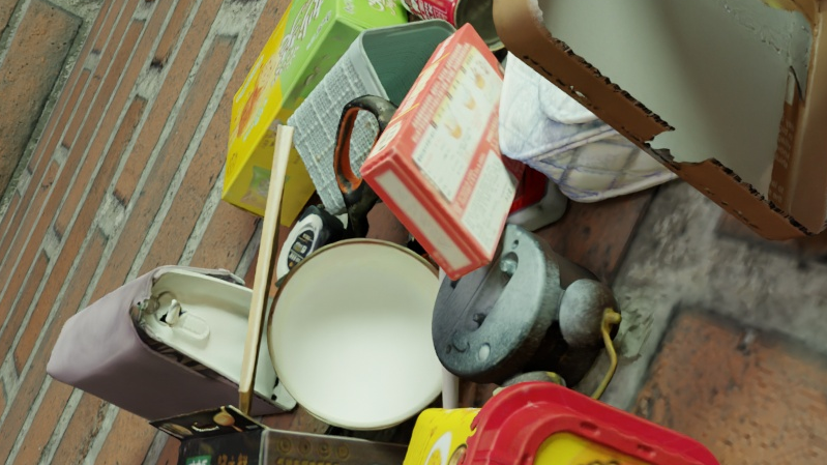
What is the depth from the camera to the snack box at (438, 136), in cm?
50.6
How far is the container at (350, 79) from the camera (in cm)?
64.0
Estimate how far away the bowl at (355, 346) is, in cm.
57.5
